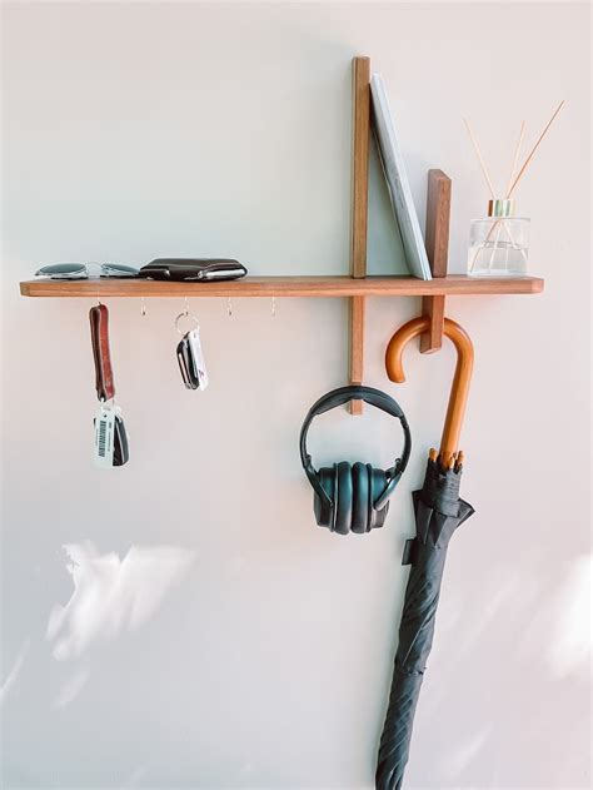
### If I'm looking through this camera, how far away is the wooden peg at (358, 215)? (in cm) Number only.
105.2

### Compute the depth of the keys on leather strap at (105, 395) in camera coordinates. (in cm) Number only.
105.1

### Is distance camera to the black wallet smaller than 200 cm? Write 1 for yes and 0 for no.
1

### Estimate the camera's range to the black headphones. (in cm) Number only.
108.3

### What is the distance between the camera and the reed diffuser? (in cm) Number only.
102.1

